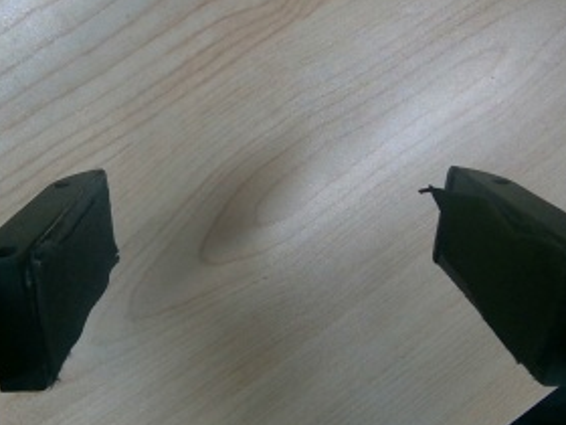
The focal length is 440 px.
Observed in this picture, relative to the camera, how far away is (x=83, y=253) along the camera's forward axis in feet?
0.28

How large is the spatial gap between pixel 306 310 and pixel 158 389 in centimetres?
5.8

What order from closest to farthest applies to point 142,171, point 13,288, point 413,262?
1. point 13,288
2. point 142,171
3. point 413,262

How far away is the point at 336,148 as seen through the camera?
148 millimetres

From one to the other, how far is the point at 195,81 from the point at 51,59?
4.3 centimetres

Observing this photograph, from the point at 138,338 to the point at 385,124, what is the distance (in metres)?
0.11

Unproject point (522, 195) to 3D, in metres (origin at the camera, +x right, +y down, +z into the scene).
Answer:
(0.047, -0.003, 0.091)

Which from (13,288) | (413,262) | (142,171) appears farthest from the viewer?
(413,262)

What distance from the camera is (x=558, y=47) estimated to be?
0.16m

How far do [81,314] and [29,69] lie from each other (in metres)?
0.08

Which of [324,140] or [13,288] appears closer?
[13,288]

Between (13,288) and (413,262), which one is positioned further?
(413,262)

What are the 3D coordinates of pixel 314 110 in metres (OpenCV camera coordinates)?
(0.010, -0.033, 0.144)

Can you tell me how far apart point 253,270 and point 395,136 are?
0.216 ft

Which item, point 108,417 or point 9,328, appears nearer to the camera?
point 9,328

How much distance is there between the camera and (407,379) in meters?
0.17

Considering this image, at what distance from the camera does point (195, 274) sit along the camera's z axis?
0.475 feet

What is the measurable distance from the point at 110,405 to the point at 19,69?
11.3cm

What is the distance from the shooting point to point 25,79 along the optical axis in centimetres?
12.4

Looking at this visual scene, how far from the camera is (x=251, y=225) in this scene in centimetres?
14.6

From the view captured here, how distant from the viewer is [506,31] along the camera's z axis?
155 mm

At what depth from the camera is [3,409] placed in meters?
0.14

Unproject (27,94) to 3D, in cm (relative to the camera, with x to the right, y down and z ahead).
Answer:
(-7.7, -3.6, 12.4)
